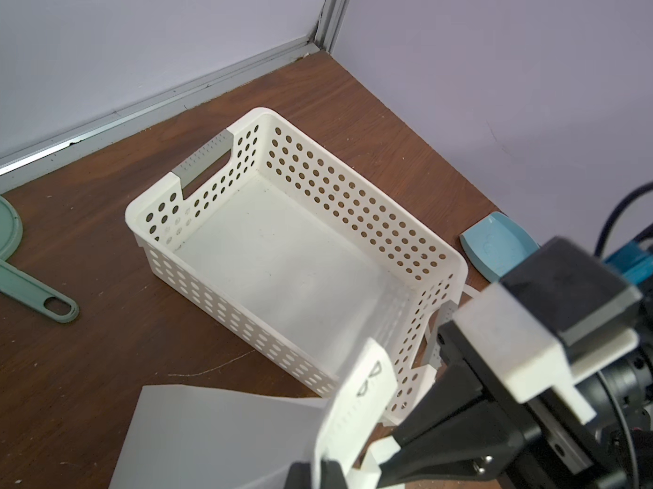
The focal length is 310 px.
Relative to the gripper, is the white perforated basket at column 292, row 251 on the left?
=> Yes
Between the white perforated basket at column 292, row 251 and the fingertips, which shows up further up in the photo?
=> The white perforated basket at column 292, row 251
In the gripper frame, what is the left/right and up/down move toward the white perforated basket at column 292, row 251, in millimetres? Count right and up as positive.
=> -29, -49
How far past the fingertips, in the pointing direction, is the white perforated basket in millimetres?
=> 308
